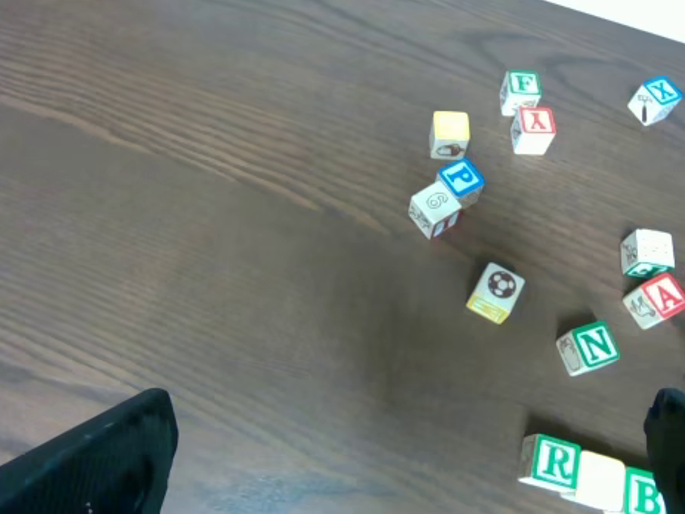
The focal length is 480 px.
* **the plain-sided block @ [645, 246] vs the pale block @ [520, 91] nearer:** The plain-sided block
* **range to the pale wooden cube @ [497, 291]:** 14 in
